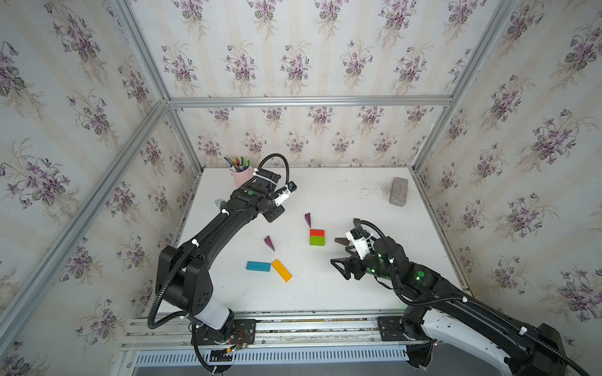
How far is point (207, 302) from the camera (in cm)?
48.2
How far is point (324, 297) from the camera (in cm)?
81.6
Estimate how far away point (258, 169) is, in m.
0.667
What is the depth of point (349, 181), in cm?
117.2
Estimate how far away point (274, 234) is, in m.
0.968
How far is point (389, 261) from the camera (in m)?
0.555
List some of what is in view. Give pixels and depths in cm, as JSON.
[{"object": "purple triangle block", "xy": [267, 240], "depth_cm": 93.1}, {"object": "green rectangular block", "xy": [314, 240], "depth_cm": 93.9}, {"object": "teal rectangular block", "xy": [265, 267], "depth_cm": 88.5}, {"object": "colourful pens bundle", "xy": [240, 164], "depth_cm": 109.1}, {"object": "grey rectangular stone block", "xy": [398, 193], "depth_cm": 108.5}, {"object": "yellow rectangular block", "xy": [282, 271], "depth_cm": 88.0}]
